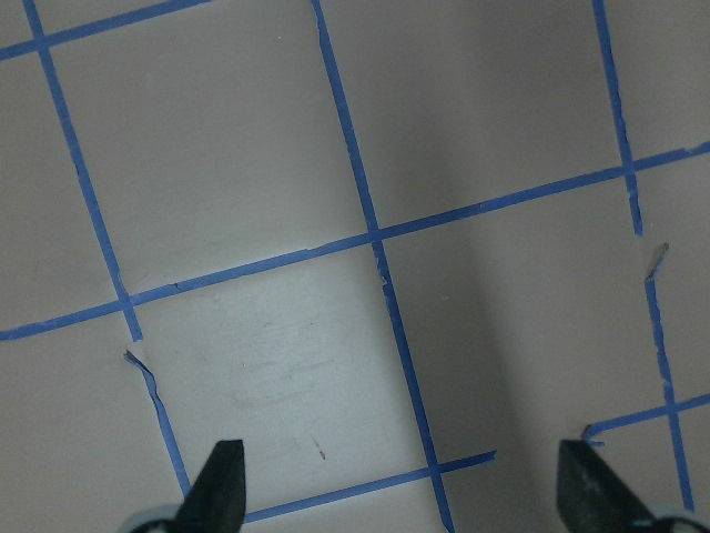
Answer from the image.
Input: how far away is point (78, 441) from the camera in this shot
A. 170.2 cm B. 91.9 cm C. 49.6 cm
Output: C.
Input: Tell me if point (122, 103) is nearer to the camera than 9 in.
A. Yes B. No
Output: B.
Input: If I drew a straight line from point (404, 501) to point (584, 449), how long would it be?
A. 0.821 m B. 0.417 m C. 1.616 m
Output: B.
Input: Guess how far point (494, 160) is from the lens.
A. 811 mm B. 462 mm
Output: B.
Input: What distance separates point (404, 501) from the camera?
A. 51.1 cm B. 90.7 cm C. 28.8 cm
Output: A.
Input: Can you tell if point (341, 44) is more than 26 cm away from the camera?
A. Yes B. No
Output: A.
